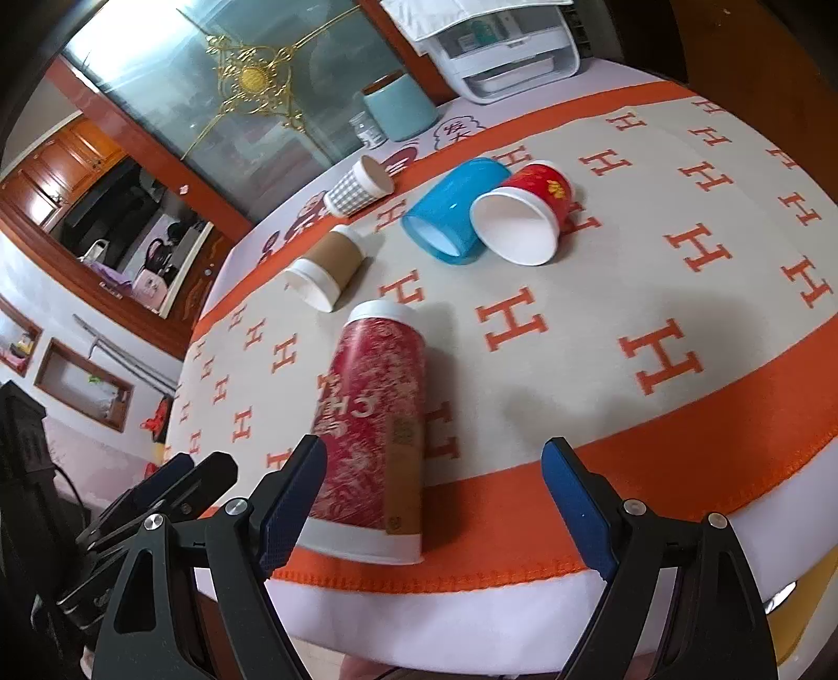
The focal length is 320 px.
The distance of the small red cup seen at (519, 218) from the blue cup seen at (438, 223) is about 6.8 centimeters.
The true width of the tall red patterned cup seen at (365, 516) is 7.0 centimeters.
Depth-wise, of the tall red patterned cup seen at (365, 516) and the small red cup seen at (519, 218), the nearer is the tall red patterned cup.
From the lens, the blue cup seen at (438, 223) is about 25.4 centimeters away.
